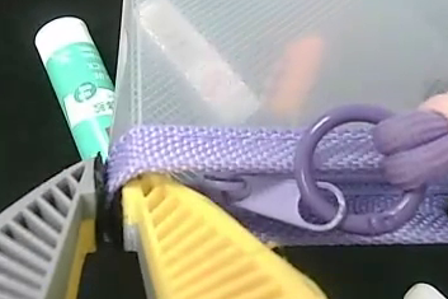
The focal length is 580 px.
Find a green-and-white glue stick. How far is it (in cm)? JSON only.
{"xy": [76, 87], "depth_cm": 19.1}
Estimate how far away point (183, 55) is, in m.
0.209
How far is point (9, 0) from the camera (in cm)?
23.9
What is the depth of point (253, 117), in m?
0.194
